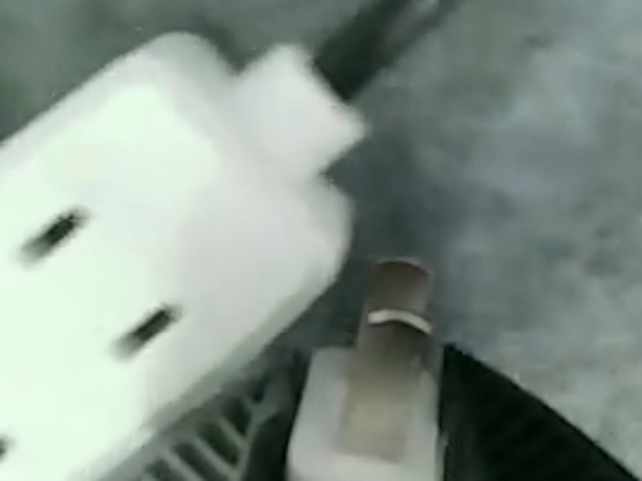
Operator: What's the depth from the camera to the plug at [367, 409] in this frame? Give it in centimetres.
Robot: The depth of the plug at [367, 409] is 10.9 centimetres.
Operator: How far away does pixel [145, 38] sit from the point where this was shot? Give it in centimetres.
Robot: Pixel [145, 38] appears at a camera distance of 11.5 centimetres.
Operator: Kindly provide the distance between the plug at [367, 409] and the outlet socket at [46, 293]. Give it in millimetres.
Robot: The actual distance between the plug at [367, 409] and the outlet socket at [46, 293] is close to 34 millimetres.
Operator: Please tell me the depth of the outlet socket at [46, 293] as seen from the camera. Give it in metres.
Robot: Looking through the camera, the outlet socket at [46, 293] is about 0.108 metres away.
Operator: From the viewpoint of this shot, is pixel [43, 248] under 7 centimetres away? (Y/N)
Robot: N.
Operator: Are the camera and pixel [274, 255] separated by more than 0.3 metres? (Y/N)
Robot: N.
